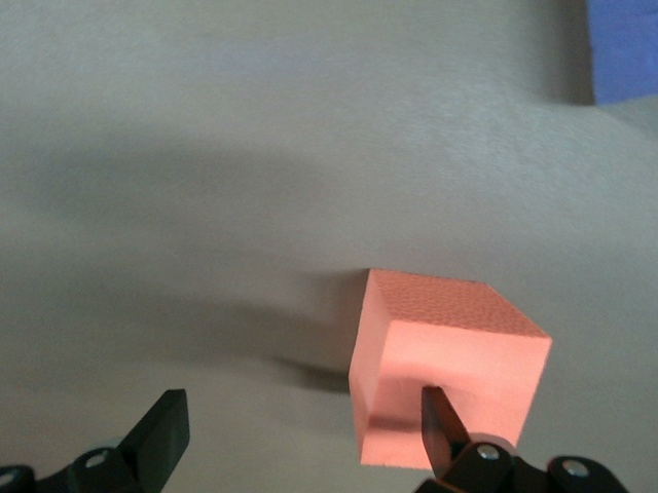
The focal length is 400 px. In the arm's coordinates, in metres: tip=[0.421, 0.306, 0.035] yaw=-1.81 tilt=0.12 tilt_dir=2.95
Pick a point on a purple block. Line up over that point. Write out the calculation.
Purple block: at (622, 25)
Where the gripper would land: (308, 346)
Gap right in the image ≈ 0.127 m
Gap up in the image ≈ 0.143 m
Image right, in the arm's axes = (cos(yaw), sin(yaw)) = (cos(-1.81), sin(-1.81)) = (-0.237, -0.972)
Image up, in the arm's axes = (-sin(yaw), cos(yaw)) = (0.972, -0.237)
Move = gap right · image right + gap up · image up = 0.127 · (-0.237, -0.972) + 0.143 · (0.972, -0.237) = (0.109, -0.157) m
Goal = tip + move = (0.421, 0.306) + (0.109, -0.157) = (0.530, 0.149) m
Length of the move = √(0.109² + (-0.157)²) = 0.191 m
Already lined up (within 0.02 m)? 0.191 ≥ 0.02, so no
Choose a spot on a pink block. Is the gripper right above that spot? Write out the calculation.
Pink block: at (450, 334)
Where the gripper would land: (308, 346)
Gap right in the image ≈ 0.053 m
Gap up in the image ≈ 0.035 m
Image right, in the arm's axes = (cos(yaw), sin(yaw)) = (cos(-1.81), sin(-1.81)) = (-0.237, -0.972)
Image up, in the arm's axes = (-sin(yaw), cos(yaw)) = (0.972, -0.237)
Move = gap right · image right + gap up · image up = 0.053 · (-0.237, -0.972) + 0.035 · (0.972, -0.237) = (0.021, -0.060) m
Goal = tip + move = (0.421, 0.306) + (0.021, -0.060) = (0.442, 0.246) m
Length of the move = √(0.021² + (-0.060)²) = 0.064 m
Lined up (within 0.02 m)? 0.064 ≥ 0.02, so no
